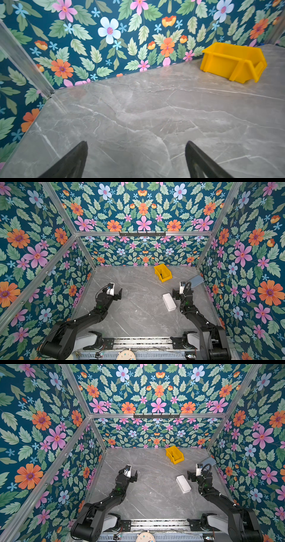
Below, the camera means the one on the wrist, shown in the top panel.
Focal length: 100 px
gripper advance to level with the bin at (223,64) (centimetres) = 29.3
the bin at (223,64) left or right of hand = right
